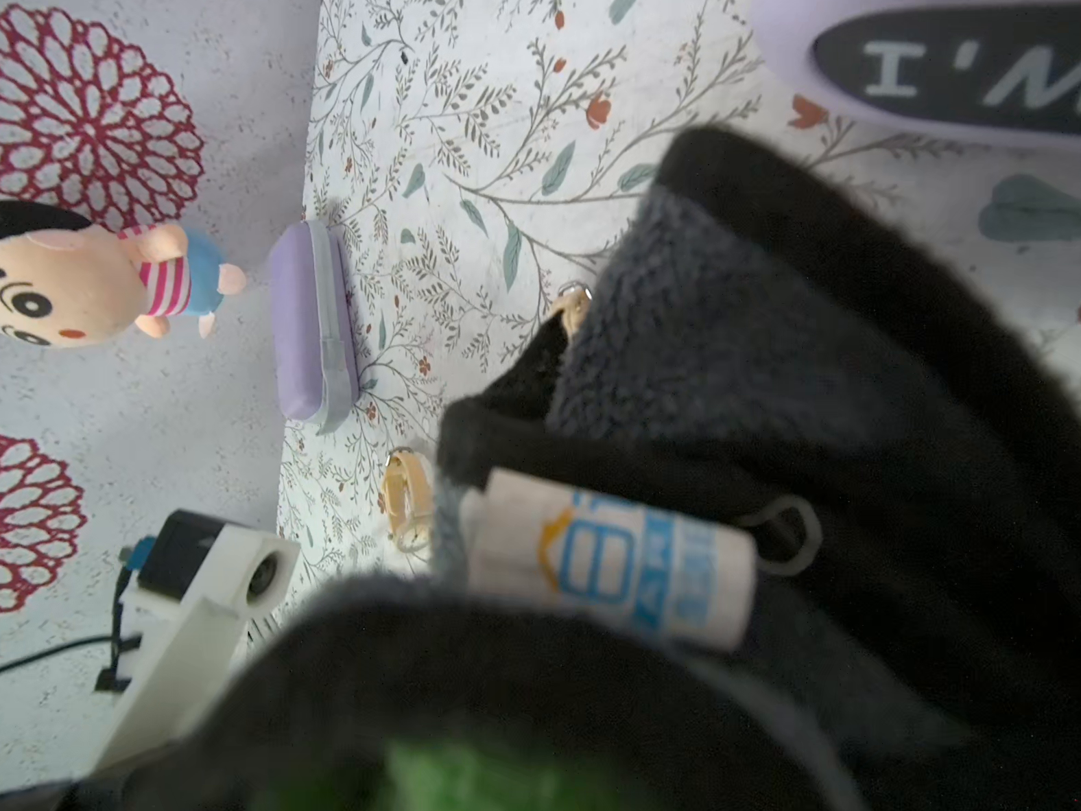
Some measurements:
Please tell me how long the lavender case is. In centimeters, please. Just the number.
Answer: 18.2
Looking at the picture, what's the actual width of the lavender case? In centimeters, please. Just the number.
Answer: 7.2
